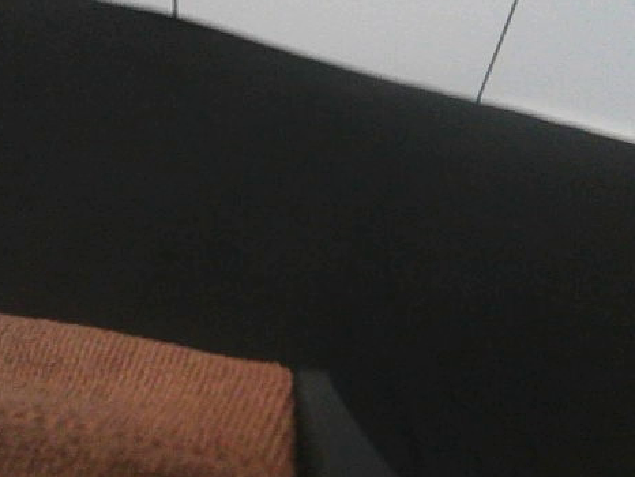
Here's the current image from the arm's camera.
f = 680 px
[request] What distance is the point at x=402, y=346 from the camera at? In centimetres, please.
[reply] 47.3 centimeters.
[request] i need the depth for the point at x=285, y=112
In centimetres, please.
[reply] 63.5 centimeters.
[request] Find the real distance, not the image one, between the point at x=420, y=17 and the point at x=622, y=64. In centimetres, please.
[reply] 17.9 centimeters.
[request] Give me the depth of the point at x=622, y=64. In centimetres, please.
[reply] 61.4 centimeters.
